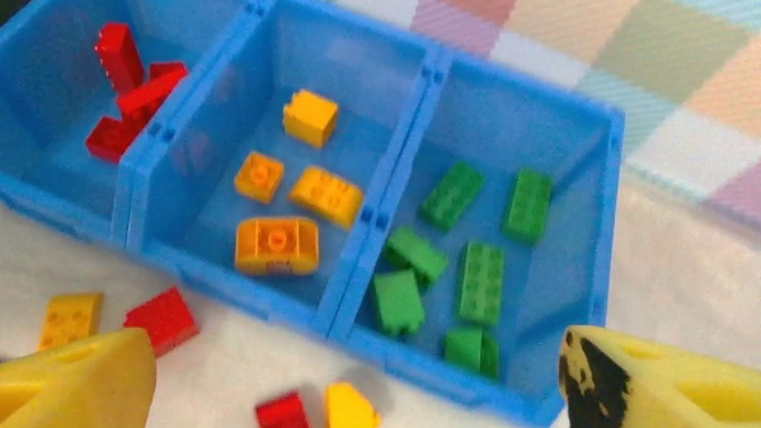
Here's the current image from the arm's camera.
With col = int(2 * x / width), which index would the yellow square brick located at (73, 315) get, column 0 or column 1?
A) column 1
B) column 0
B) column 0
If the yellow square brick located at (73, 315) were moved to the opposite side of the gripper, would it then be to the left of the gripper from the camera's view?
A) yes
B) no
B) no
